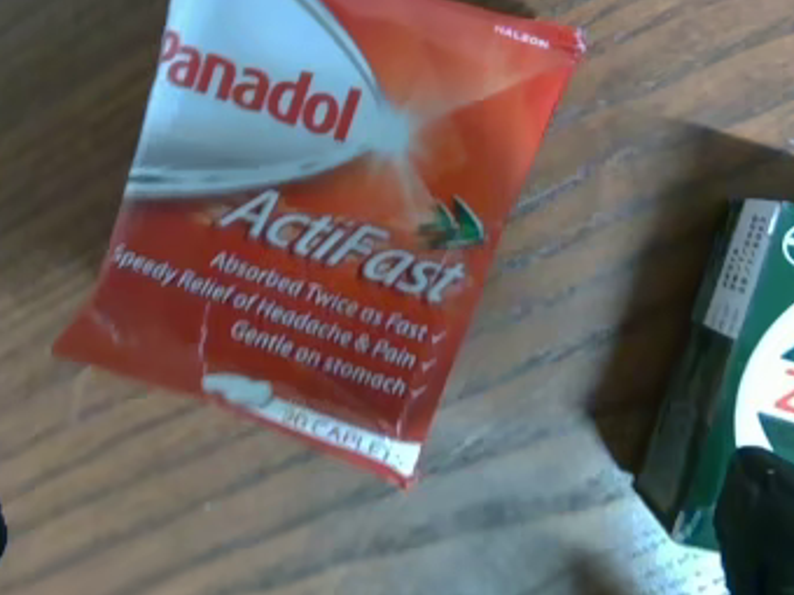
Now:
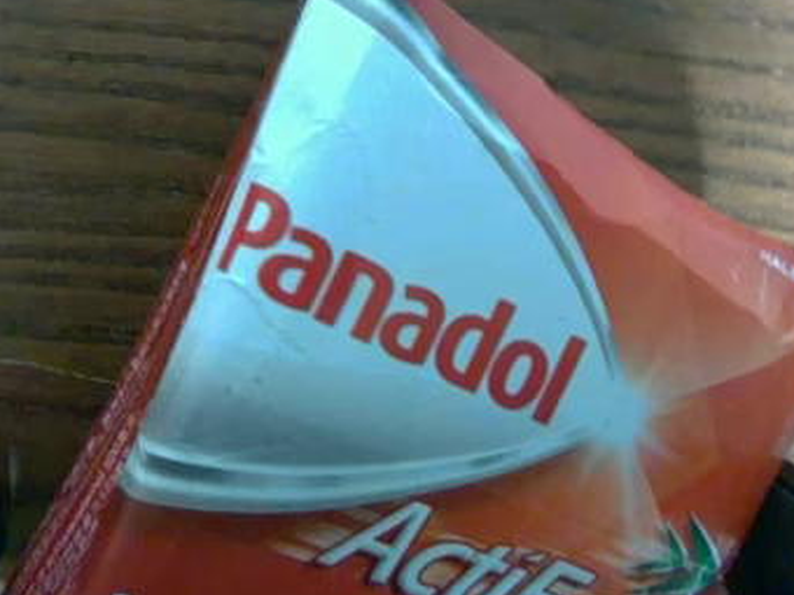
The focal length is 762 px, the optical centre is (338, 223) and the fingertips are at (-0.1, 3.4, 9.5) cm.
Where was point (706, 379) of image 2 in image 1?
[448, 106]
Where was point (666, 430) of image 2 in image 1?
[425, 141]
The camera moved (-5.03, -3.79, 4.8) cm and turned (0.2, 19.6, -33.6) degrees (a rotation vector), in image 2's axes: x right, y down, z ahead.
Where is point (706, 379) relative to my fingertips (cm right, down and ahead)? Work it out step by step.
Match in image 1: (448, 106)
Lens distortion: small
Without the rotation = (448, 106) rotated by (-0.2, -19.6, 33.6) degrees = (246, 114)
Shift in x = 246 − 706 = -460 px
Pixels from centre = 246 − 338 = -92 px
Depth = (focal length × move right − pixels from centre × move ahead) / shift = (762 × (-5.03) − (-92) × 4.8) / (-460) = (-3832.86 − (-441.6)) / (-460) = -3391.26 / (-460) = 7.4 cm
Right of the camera = (x − centre x) × depth / focal length = (706 − 338) × 7.4 / 762 = 3.6 cm
Down from the camera = (y − centre y) × depth / focal length = (379 − 223) × 7.4 / 762 = 1.5 cm
From the fingertips = (right, down, depth) − fingertips = (3.6, 1.5, 7.4) − (-0.1, 3.4, 9.5) = (3.7, -1.9, -2.1) cm
Between the fingers? no
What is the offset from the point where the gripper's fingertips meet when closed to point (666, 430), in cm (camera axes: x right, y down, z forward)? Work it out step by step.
Match in image 1: (425, 141)
Lens distortion: small
Without the rotation = (425, 141) rotated by (-0.2, -19.6, 33.6) degrees = (207, 130)
Shift in x = 207 − 666 = -459 px
Pixels from centre = 207 − 338 = -131 px
Depth = (focal length × move right − pixels from centre × move ahead) / shift = (762 × (-5.03) − (-131) × 4.8) / (-459) = (-3832.86 − (-628.8)) / (-459) = -3204.06 / (-459) = 7.0 cm
Right of the camera = (x − centre x) × depth / focal length = (666 − 338) × 7.0 / 762 = 3.0 cm
Down from the camera = (y − centre y) × depth / focal length = (430 − 223) × 7.0 / 762 = 1.9 cm
From the fingertips = (right, down, depth) − fingertips = (3.0, 1.9, 7.0) − (-0.1, 3.4, 9.5) = (3.1, -1.5, -2.5) cm
Between the fingers? no
